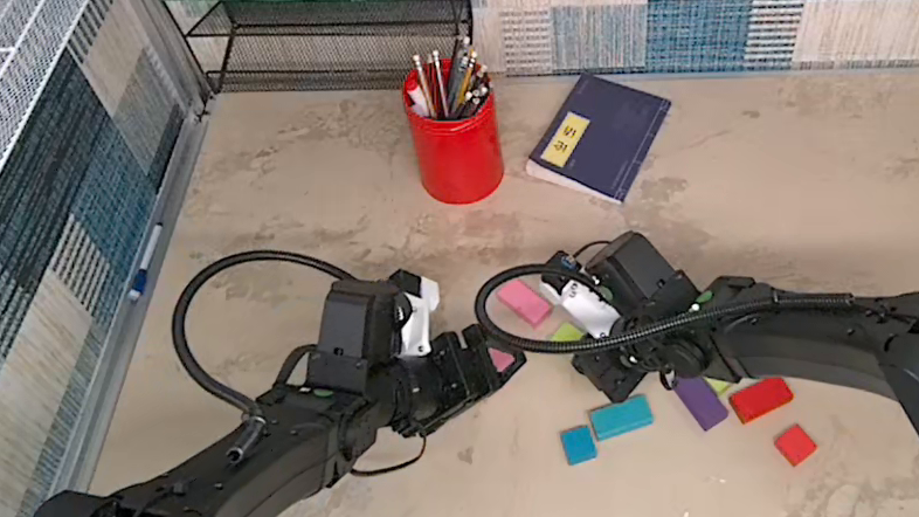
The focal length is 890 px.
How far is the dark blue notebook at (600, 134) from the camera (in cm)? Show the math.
Edges: (548, 112), (651, 156)
True span: about 15.0 cm
Apparent span = sqrt((651 - 548)^2 + (156 - 112)^2) = 112 px
Depth = focal length * true span / apparent span = 890 * 15.0 / 112 = 119.2 cm
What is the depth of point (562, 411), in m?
0.934
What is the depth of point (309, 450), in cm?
61.0
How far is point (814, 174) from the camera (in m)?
1.137
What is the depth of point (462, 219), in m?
1.086
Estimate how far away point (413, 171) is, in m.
1.111
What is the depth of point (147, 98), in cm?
115.7
